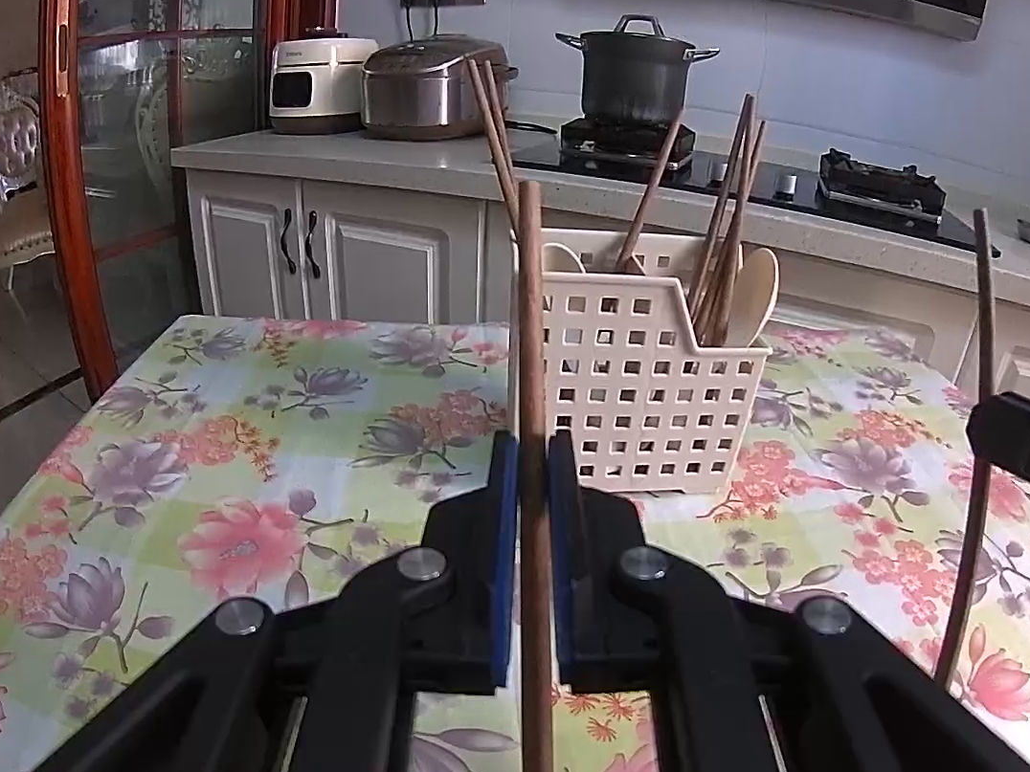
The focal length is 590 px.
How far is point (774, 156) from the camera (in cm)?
119.9
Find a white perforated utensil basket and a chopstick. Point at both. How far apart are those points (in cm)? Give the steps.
White perforated utensil basket: at (656, 411), depth: about 32.9 cm
Chopstick: at (629, 243), depth: about 36.2 cm
Gap across the image: about 10.0 cm
Depth gap = 36.2 - 32.9 = 3.3 cm
Total distance = sqrt(gap across the image^2 + depth gap^2) = sqrt(10.0^2 + 3.3^2) = 10.5 cm
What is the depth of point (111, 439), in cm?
35.1
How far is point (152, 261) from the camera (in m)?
1.296
